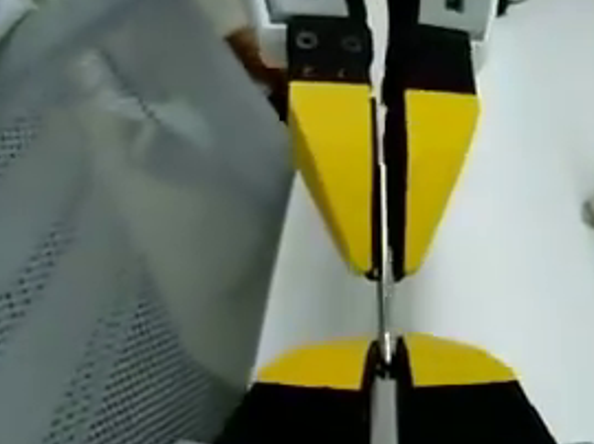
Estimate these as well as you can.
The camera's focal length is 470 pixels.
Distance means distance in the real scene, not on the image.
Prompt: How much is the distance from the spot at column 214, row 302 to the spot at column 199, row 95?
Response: 120 mm

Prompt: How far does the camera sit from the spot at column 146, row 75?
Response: 241 mm

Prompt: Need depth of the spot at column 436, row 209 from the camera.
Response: 106 mm

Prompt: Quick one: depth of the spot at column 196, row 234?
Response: 260 mm

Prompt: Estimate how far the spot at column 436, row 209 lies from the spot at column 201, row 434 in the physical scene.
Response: 179 mm

